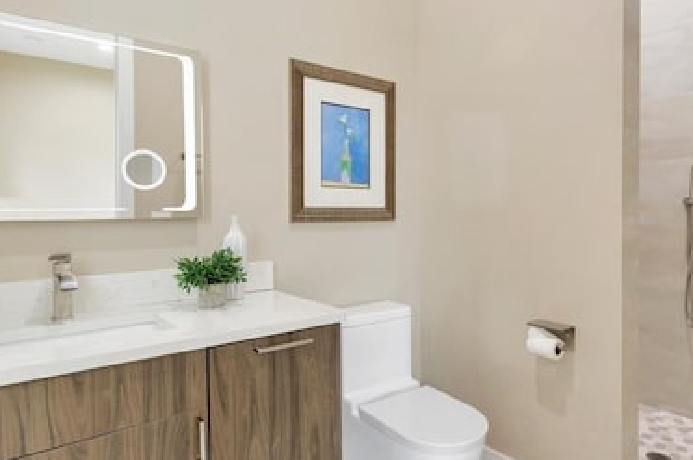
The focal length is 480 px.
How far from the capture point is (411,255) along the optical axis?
2.47 metres

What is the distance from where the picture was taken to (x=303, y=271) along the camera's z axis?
2120mm

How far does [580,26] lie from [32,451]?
2.07 metres

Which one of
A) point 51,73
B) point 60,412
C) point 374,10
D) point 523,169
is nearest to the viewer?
point 60,412

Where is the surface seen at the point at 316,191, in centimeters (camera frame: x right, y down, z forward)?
(-12, -17, 213)

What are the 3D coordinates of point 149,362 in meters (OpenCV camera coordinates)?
(-0.48, 0.33, 1.25)

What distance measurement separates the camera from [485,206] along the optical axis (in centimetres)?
212

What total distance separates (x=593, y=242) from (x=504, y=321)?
21.9 inches

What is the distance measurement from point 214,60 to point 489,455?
2018 millimetres

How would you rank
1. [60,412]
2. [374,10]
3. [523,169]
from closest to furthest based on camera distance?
1. [60,412]
2. [523,169]
3. [374,10]

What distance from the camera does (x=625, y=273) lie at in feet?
5.26

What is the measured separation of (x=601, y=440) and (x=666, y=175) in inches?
63.9

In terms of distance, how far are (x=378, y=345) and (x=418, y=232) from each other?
28.8 inches

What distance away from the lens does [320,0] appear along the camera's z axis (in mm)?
2130

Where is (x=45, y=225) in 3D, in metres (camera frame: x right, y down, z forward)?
(-0.94, -0.02, 1.61)

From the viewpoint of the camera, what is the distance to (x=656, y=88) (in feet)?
8.36

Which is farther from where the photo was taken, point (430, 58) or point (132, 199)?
point (430, 58)

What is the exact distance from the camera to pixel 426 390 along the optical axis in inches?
77.2

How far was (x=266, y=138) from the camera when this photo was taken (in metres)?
2.00

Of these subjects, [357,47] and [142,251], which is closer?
[142,251]

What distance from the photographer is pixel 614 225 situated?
5.31ft

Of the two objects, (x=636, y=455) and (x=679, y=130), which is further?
(x=679, y=130)

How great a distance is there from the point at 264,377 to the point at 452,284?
119cm
